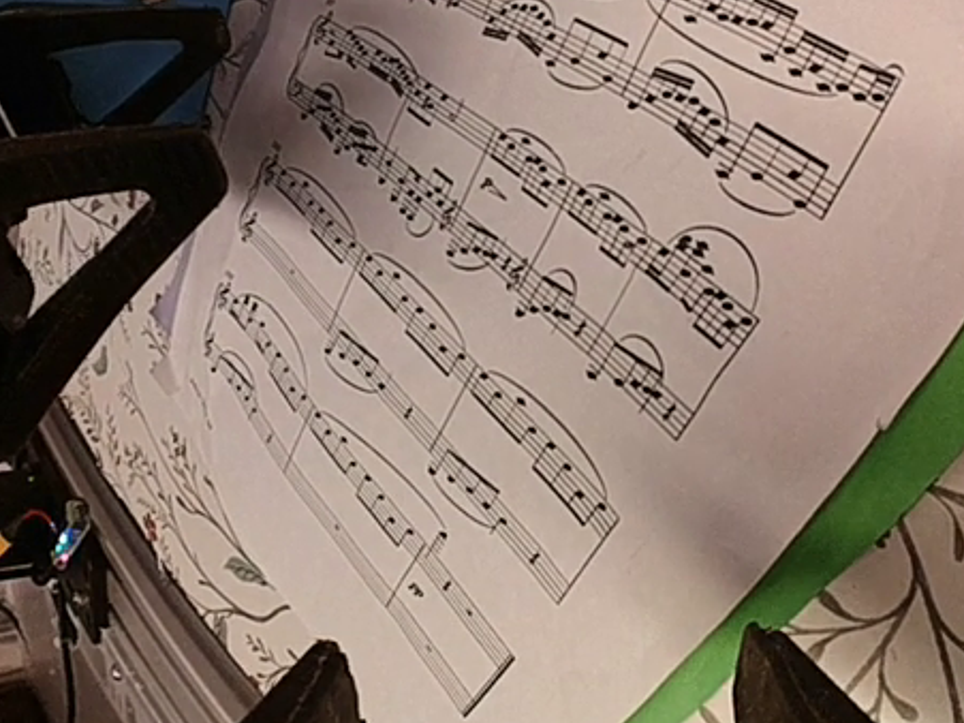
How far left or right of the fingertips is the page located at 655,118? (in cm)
right: 2.1

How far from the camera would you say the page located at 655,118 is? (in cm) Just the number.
13.2

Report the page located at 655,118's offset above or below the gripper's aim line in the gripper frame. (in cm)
up: 6.2

